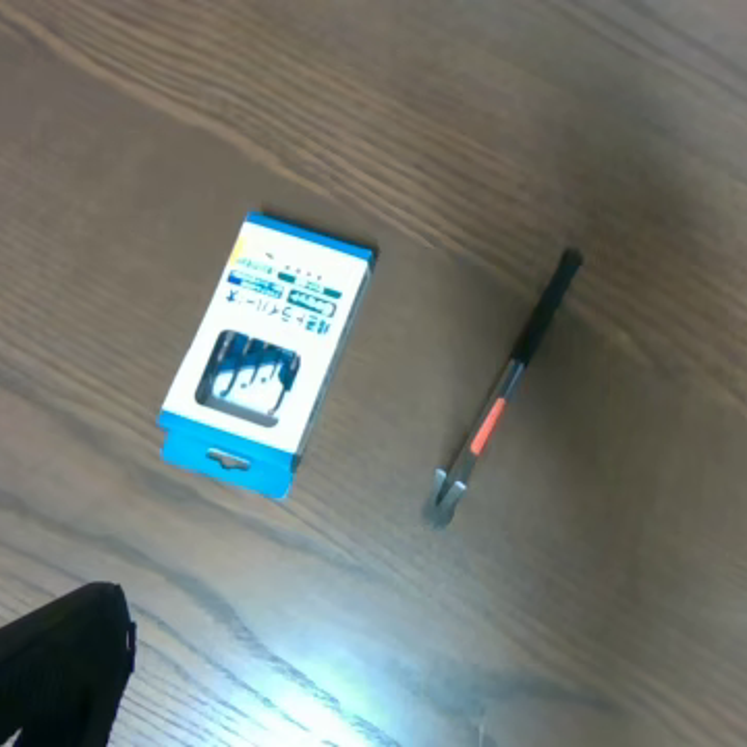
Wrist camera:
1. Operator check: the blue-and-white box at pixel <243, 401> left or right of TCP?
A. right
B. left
B
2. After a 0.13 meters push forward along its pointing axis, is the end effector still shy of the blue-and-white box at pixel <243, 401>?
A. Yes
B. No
A
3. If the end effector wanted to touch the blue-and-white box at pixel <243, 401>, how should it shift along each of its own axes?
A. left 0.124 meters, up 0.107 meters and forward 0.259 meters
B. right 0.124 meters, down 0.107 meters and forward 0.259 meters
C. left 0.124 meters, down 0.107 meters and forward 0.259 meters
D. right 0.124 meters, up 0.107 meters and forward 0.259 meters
C
